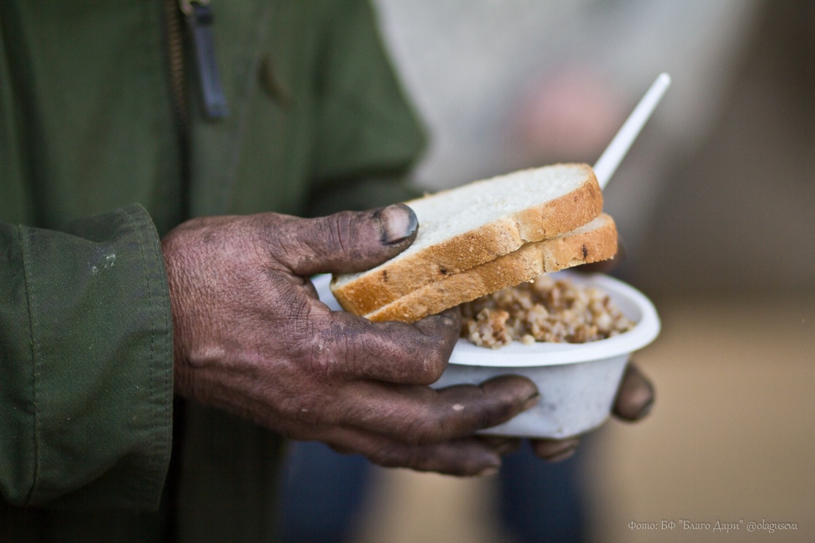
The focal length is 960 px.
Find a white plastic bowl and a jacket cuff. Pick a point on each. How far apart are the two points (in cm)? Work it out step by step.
White plastic bowl: at (555, 366), depth ≈ 37.7 cm
Jacket cuff: at (98, 362), depth ≈ 33.0 cm
Difference across the image ≈ 16.4 cm
Depth difference = 37.7 - 33.0 = 4.7 cm
Total distance = √(difference across the image² + depth difference²) = √(16.4² + 4.7²) = 17.1 cm
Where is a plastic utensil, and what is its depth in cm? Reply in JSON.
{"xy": [630, 130], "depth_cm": 42.9}
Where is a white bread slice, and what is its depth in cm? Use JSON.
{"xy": [475, 229], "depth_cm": 36.0}
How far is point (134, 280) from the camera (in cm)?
33.4
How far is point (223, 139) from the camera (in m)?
0.449
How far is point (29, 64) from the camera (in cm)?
39.8
